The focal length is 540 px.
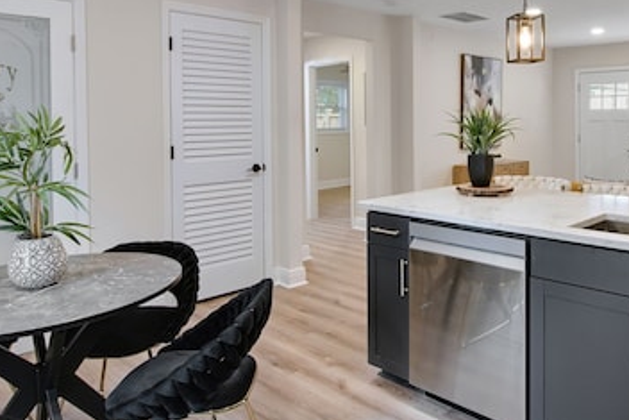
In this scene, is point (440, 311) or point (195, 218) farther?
point (195, 218)

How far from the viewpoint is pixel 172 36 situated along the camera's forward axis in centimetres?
393

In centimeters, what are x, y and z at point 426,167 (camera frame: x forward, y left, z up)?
(637, -135, 51)

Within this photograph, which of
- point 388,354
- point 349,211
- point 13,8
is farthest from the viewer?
point 349,211

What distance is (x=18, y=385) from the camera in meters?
2.19

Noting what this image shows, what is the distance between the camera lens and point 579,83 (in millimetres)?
7986

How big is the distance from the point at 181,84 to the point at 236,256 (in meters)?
1.39

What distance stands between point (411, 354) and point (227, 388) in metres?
1.06

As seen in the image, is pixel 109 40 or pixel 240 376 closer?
pixel 240 376

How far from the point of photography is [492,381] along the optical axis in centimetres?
233

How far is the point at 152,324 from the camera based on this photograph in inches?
99.5

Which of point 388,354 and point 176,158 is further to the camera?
point 176,158

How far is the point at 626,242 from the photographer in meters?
1.77

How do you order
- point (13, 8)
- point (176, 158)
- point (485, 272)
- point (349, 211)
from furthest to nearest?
point (349, 211)
point (176, 158)
point (13, 8)
point (485, 272)

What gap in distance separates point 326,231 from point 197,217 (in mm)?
2731

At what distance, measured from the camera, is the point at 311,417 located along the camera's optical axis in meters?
2.67

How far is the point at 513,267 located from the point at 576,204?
659 mm

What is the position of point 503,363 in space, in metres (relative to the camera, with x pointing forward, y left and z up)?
(2.27, -0.80, -0.64)

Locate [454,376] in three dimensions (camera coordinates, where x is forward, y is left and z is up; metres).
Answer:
(2.49, -0.64, -0.75)

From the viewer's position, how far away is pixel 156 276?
2200mm

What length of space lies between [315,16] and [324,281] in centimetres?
259

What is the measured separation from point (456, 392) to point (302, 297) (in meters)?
2.02

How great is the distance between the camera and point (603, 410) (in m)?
1.95
